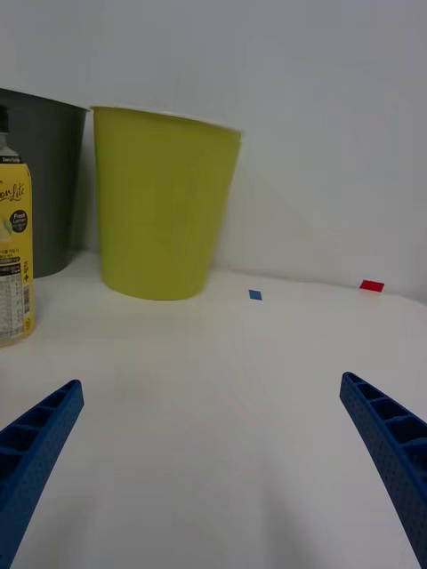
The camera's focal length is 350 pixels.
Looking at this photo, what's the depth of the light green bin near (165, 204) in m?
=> About 0.417 m from the camera.
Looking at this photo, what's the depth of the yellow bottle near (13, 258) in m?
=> About 0.300 m from the camera.
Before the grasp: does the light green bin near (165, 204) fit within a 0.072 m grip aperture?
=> No
